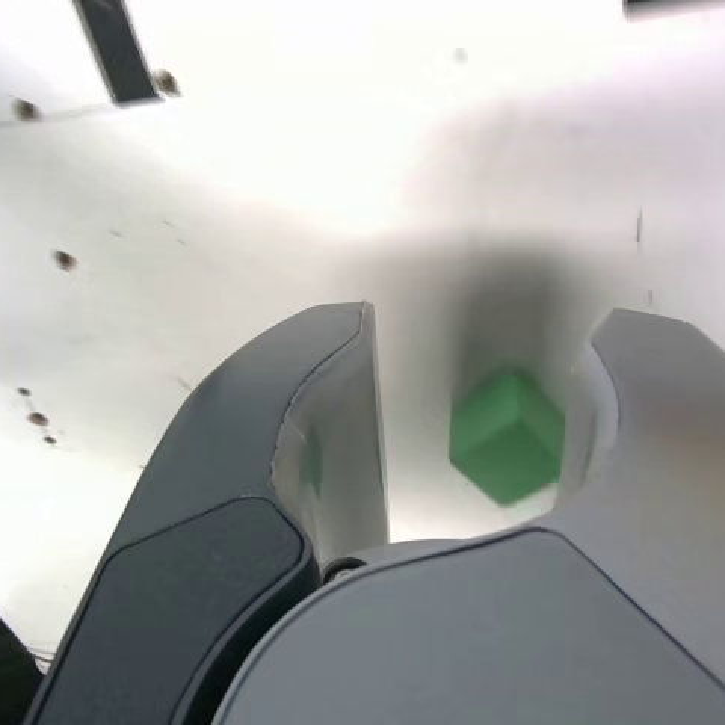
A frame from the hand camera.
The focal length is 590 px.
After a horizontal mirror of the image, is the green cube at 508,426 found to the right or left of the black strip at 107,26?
left
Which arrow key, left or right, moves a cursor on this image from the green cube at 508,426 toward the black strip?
left
